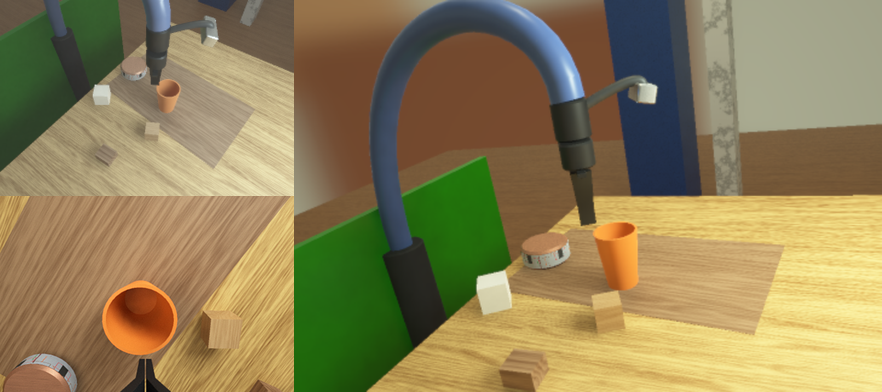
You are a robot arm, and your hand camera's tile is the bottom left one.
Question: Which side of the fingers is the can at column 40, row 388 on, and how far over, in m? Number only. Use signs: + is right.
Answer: -0.129

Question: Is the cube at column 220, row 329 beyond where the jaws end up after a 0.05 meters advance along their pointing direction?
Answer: Yes

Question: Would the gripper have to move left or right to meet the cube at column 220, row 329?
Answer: right

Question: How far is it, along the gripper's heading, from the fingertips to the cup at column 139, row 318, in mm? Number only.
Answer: 90

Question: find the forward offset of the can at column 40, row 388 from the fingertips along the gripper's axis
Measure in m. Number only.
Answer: 0.073

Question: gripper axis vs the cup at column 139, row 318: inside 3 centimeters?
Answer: Yes

